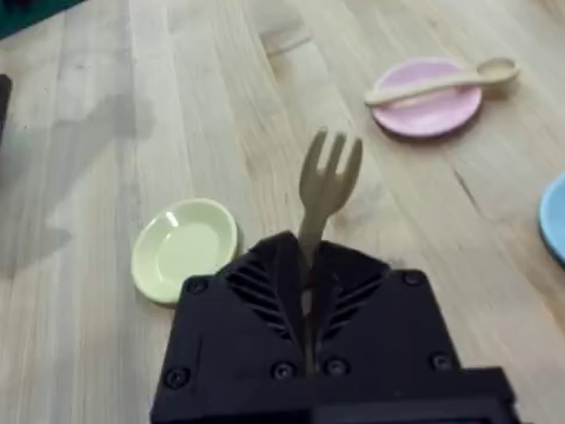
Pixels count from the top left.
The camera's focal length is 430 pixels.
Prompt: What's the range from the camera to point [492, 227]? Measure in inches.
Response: Depth: 10.0 inches.

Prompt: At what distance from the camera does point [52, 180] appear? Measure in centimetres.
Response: I'd estimate 39.7 centimetres.

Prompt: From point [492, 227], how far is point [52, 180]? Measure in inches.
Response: Just about 14.4 inches.

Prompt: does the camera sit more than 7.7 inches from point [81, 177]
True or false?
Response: True

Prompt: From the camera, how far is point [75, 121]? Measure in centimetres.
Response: It's 43.4 centimetres away.

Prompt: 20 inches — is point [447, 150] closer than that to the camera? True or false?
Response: True

